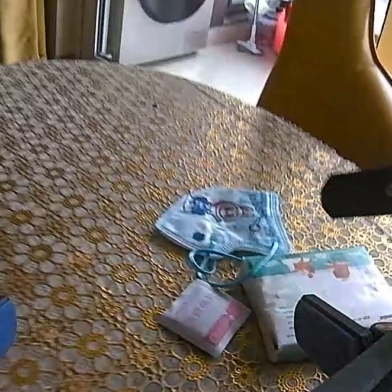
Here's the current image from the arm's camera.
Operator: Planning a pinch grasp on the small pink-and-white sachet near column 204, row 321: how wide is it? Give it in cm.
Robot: about 4.7 cm
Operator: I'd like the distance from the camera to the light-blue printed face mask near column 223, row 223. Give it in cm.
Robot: about 37.8 cm
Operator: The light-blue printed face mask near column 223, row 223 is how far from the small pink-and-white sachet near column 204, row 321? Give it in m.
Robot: about 0.109 m
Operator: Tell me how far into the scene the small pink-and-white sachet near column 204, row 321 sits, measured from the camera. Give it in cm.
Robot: about 29.2 cm
